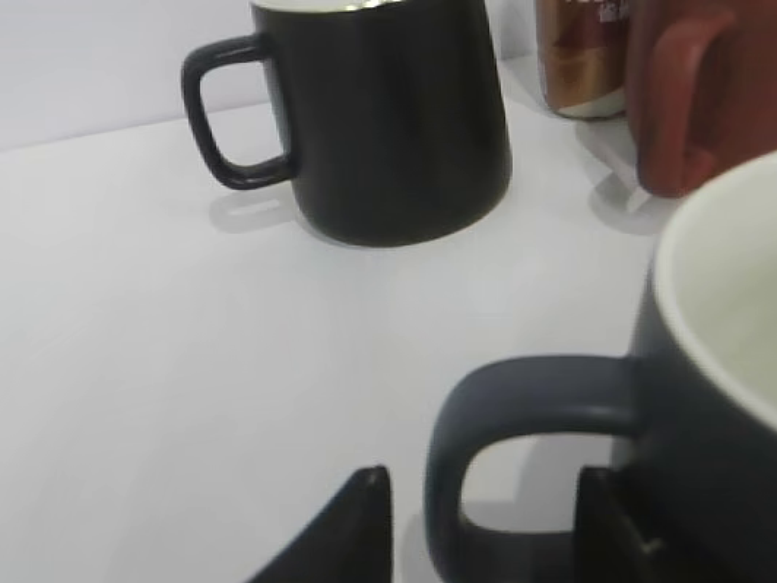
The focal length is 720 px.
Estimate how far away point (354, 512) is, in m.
0.10
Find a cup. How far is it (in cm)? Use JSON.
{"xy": [383, 86], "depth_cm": 23.6}
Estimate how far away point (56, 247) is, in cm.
30.3
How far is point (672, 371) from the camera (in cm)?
9.6
